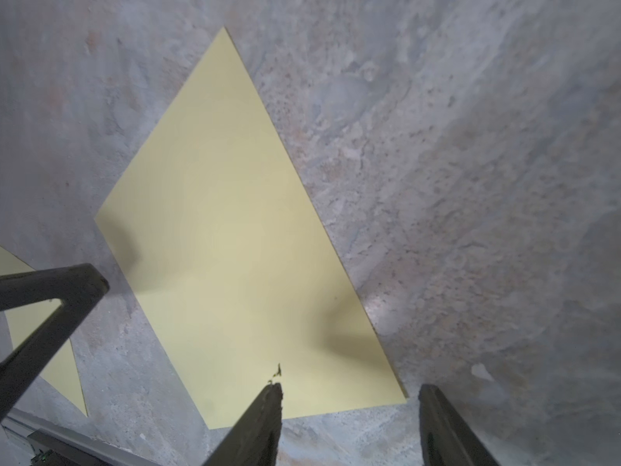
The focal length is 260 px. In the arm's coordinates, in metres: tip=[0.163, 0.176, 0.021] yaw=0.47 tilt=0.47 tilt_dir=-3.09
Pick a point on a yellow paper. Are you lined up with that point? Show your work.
Yellow paper: at (69, 384)
Where the gripper would land: (365, 369)
Error right in the picture ≈ -0.317 m
Error up in the picture ≈ -0.125 m
Picture right, in the arm's axes = (cos(yaw), sin(yaw)) = (cos(0.47), sin(0.47)) = (0.892, 0.453)
Picture up, in the arm's axes = (-sin(yaw), cos(yaw)) = (-0.453, 0.892)
Move = error right · picture right + error up · picture up = -0.317 · (0.892, 0.453) + (-0.125) · (-0.453, 0.892) = (-0.226, -0.255) m
New position = tip + move = (0.163, 0.176) + (-0.226, -0.255) = (-0.063, -0.079) m
Length of the move = √((-0.226)² + (-0.255)²) = 0.341 m
Lined up (within 0.02 m)? 0.341 ≥ 0.02, so no
